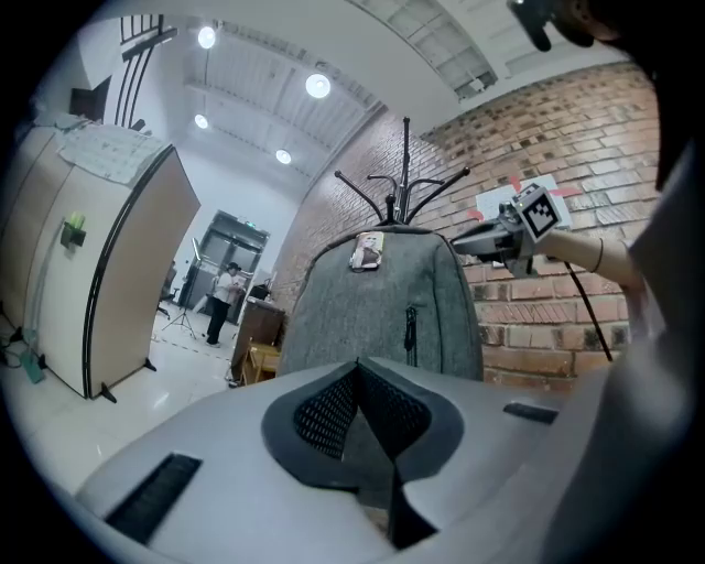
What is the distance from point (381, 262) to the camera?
21.4cm

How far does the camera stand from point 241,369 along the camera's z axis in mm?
1282

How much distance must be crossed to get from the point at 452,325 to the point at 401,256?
0.348 ft

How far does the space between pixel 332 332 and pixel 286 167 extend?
5190mm

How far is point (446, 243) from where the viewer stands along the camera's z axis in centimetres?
22.0

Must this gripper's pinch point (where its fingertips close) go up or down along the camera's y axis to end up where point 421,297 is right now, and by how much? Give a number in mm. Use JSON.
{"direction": "up", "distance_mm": 33}

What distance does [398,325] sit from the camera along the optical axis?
174 mm

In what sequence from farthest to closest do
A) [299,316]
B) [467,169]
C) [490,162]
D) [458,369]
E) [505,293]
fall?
1. [490,162]
2. [505,293]
3. [467,169]
4. [299,316]
5. [458,369]

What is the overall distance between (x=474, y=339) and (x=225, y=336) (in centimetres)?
347.1

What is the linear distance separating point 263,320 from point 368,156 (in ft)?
6.949

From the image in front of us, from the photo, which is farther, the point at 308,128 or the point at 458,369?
the point at 308,128

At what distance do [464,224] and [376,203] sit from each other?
2.362 feet

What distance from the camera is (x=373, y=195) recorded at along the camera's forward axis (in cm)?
118.4

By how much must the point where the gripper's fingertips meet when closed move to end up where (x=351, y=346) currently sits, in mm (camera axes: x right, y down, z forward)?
(-11, 18, 62)

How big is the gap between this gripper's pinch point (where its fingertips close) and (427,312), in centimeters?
10.3

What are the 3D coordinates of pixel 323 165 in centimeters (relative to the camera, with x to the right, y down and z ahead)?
(-78.5, -284.3, 359.2)

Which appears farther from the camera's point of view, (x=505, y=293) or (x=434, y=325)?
(x=505, y=293)

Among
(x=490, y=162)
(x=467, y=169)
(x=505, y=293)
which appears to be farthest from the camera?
(x=490, y=162)

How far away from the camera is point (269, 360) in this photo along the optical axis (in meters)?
1.081

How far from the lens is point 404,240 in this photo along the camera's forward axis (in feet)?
0.759

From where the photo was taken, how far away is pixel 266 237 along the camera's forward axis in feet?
12.340

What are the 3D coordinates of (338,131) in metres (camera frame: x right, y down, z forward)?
(-0.373, -3.392, 3.020)

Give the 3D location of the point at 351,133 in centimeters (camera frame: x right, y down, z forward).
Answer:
(-6.9, -313.9, 286.7)

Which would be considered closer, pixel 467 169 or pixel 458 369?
pixel 458 369

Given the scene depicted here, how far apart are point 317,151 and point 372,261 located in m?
4.699

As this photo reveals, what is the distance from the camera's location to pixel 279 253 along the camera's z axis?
385.0 cm

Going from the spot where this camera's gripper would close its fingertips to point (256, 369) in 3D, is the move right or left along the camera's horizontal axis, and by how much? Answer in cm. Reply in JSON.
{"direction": "left", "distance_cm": 68.4}
